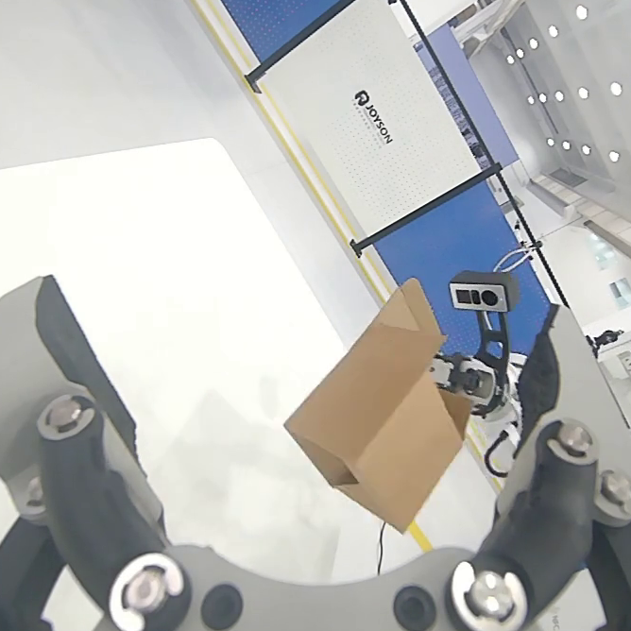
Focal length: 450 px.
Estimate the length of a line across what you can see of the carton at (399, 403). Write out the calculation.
True span ≈ 10.8 cm
Edges: (344, 357), (457, 452)
Apparent span = √((457 − 344)² + (452 − 357)²) = 148 px
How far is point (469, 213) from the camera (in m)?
3.140
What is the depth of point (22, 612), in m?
0.068
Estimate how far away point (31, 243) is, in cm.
40.5
